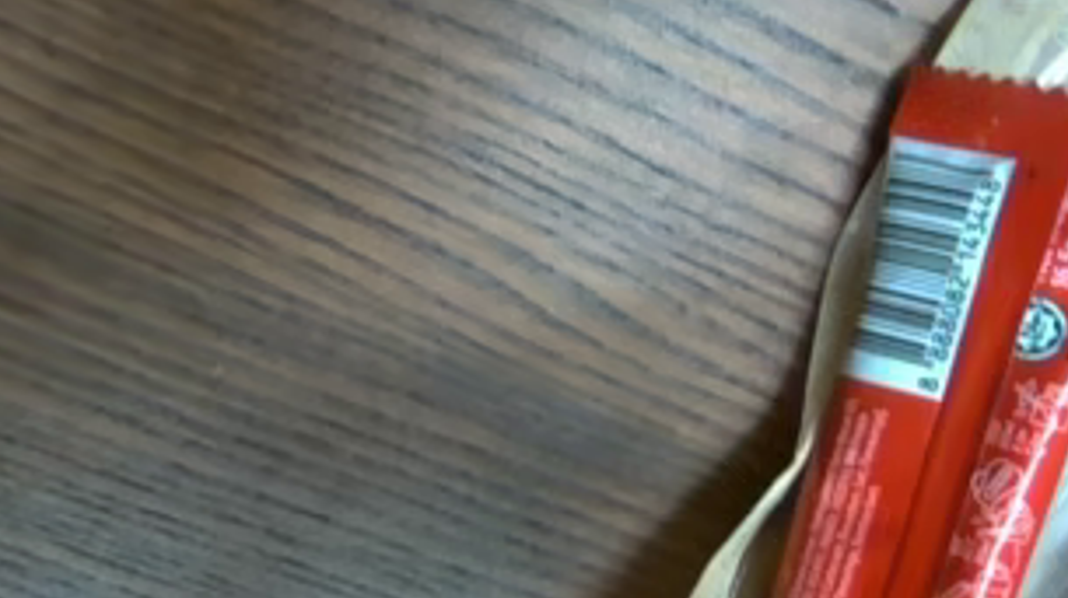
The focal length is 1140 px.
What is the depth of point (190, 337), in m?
0.16
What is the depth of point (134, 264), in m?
0.16
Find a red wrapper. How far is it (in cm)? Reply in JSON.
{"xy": [1027, 169], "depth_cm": 14.4}
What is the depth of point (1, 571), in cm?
16.8
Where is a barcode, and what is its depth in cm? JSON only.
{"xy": [943, 183], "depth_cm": 14.8}
